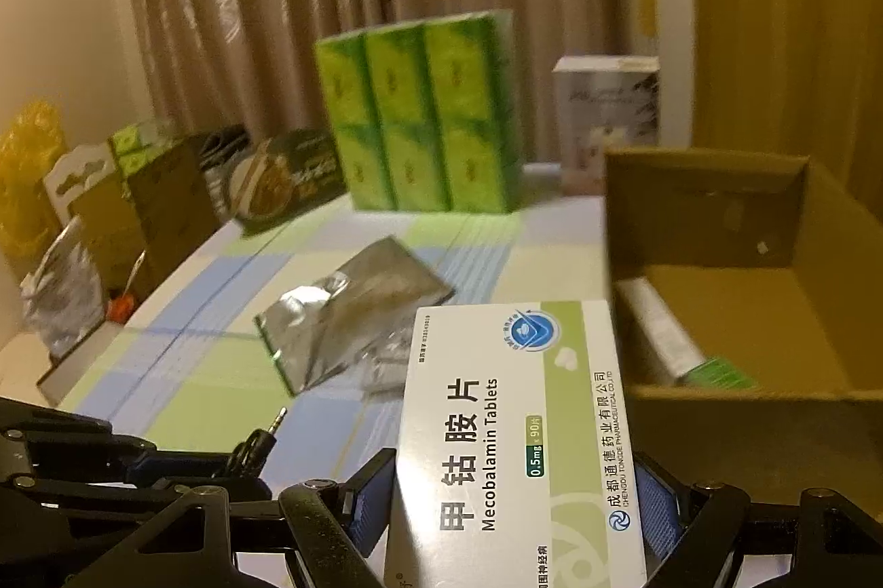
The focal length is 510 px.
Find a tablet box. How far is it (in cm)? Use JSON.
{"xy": [515, 447], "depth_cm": 13.1}
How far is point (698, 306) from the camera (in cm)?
45.6
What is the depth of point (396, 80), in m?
0.565
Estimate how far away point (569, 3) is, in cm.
124.7
